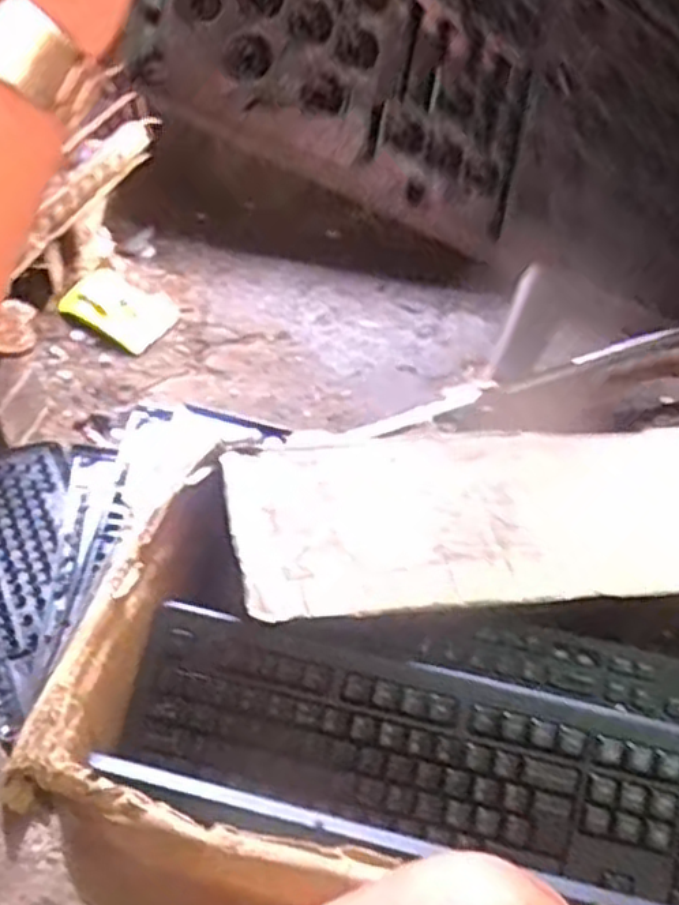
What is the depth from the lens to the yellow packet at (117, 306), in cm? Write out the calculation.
Edges: (74, 282), (166, 335)
Physical size across the line of sight ≈ 17.6 cm
Size in the image = √((166 − 74)² + (335 − 282)²) = 106 px
Focal length ≈ 900 px
Depth = focal length × physical size / size in the image = 900 × 17.6 / 106 = 149.4 cm
